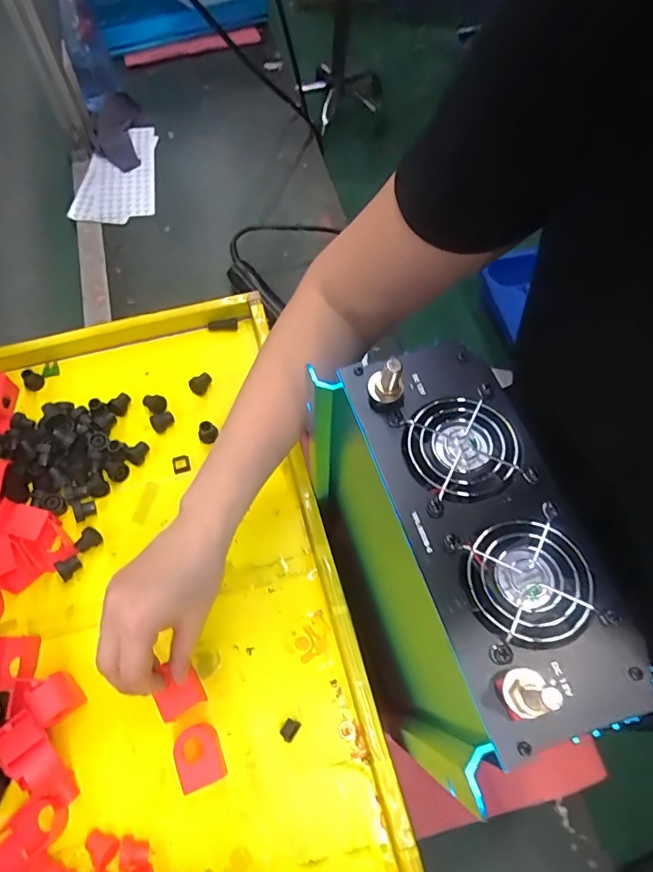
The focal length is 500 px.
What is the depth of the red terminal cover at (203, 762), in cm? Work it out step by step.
Edges: (189, 726), (206, 787)
Actual size ≈ 5.0 cm
Size in the image = sqrt((206 - 189)^2 + (787 - 726)^2) = 63 px
Depth = focal length * actual size / size in the image = 500 * 5.0 / 63 = 39.7 cm
